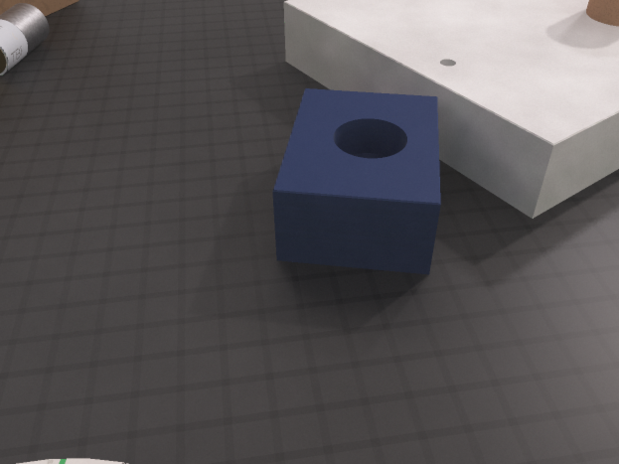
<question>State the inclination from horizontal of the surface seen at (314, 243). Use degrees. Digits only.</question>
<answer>90</answer>
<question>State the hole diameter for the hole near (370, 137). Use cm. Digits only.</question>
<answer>3.0</answer>
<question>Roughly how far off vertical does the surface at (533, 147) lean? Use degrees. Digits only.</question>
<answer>0</answer>
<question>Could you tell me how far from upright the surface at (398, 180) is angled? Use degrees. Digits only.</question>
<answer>90</answer>
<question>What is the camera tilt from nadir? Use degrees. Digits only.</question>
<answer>49</answer>
